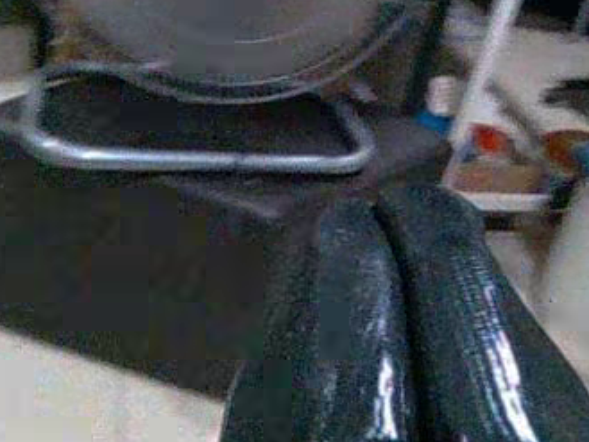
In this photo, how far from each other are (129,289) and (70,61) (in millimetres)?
312

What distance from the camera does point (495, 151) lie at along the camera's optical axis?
134.0 centimetres

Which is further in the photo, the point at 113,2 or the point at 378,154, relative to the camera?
the point at 378,154

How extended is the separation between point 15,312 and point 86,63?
333mm

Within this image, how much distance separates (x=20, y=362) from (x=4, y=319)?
0.060m

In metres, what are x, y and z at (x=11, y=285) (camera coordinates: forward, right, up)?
(0.940, -0.355, -0.080)

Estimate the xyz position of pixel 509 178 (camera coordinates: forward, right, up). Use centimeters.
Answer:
(131.5, 39.1, 7.8)

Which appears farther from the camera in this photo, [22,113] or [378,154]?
[378,154]

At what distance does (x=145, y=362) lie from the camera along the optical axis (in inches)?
37.92

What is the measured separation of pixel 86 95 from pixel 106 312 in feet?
0.887

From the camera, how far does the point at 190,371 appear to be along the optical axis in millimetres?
954

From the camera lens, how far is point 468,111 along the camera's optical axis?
1.178m

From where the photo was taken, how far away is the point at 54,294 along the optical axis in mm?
933

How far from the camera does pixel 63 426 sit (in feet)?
2.979

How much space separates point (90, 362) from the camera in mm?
984

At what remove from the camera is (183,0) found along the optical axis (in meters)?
0.749

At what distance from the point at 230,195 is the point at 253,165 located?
0.047m

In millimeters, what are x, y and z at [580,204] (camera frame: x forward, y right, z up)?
(1141, 453, 25)

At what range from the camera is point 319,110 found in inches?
39.25

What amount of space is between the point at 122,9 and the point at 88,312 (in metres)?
0.389
